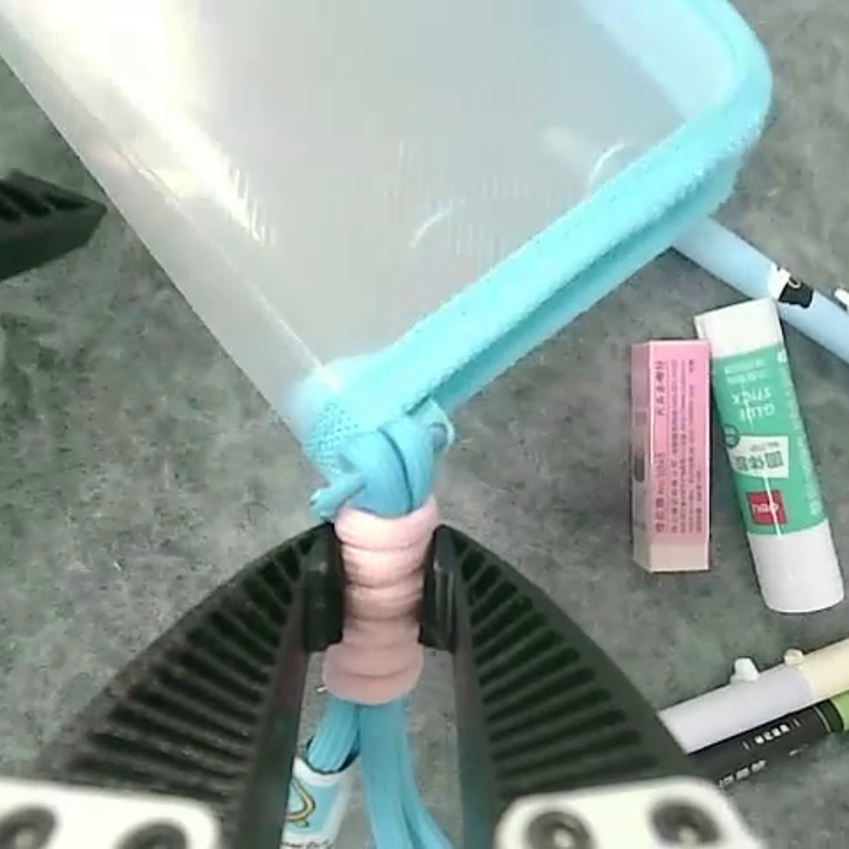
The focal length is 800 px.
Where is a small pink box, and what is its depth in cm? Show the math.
Pixel: (671, 453)
Endpoints: (670, 340), (670, 572)
Apparent span = 572 - 340 = 232 px
True span ≈ 5.9 cm
Distance from the camera = focal length · true span / apparent span = 800 · 5.9 / 232 = 20.3 cm
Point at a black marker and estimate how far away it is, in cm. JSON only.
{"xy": [818, 717], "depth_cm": 21.3}
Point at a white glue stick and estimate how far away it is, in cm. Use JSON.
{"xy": [773, 460], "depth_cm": 20.3}
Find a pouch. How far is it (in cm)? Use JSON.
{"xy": [386, 160], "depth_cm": 18.2}
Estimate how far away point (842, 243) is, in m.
0.220
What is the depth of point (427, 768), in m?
0.213
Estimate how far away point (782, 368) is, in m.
0.202
